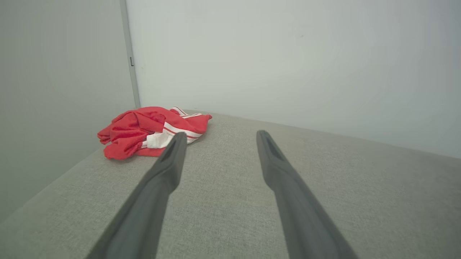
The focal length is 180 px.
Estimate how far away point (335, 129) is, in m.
0.669
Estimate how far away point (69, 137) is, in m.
0.542
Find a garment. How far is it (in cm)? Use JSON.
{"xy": [151, 130], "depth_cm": 36.0}
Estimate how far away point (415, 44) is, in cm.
51.0
